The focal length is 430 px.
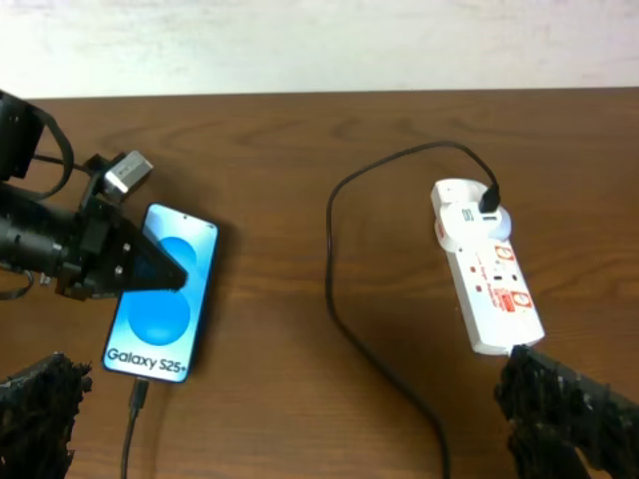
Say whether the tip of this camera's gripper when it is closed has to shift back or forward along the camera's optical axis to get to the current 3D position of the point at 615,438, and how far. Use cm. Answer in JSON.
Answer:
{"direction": "back", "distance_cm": 2.5}

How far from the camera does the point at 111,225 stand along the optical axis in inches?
13.01

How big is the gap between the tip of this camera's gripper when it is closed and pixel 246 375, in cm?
33.0

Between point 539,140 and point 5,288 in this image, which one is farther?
point 539,140

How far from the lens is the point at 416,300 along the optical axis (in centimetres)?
45.8

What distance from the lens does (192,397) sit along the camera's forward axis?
0.391 m

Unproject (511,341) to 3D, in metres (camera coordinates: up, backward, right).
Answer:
(-0.093, -0.409, 0.173)

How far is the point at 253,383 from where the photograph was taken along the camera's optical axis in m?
0.401

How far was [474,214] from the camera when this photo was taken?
0.450m

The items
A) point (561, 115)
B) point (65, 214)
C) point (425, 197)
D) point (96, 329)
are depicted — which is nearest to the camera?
point (65, 214)

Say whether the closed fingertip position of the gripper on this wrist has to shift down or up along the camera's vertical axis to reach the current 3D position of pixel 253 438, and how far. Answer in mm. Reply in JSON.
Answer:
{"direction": "down", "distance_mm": 140}

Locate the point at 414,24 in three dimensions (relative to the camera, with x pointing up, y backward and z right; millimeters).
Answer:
(282, -577, 124)

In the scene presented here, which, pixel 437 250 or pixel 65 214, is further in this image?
pixel 437 250

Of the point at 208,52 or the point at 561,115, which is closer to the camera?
the point at 208,52

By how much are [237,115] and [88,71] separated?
0.718 feet

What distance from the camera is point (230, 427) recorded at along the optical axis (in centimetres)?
37.8

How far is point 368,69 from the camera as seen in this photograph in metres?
0.624

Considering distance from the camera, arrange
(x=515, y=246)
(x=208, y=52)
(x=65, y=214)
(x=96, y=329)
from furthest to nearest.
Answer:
1. (x=208, y=52)
2. (x=515, y=246)
3. (x=96, y=329)
4. (x=65, y=214)

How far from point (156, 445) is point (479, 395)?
292 mm

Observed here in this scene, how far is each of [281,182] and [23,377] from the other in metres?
0.480

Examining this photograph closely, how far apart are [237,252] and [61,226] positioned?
0.198 m

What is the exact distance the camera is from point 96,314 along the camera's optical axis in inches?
17.11

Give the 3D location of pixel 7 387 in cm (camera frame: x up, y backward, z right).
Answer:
(-2.7, -7.2, -5.6)

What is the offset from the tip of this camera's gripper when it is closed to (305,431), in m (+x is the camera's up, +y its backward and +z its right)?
(-0.134, -0.284, -0.004)

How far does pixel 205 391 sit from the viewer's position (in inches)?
15.51

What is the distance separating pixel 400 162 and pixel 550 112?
24.2cm

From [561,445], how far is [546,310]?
0.413m
